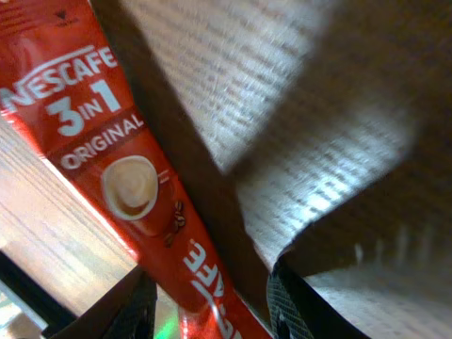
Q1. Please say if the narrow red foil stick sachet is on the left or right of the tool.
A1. left

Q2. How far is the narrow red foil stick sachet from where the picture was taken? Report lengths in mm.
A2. ~68 mm

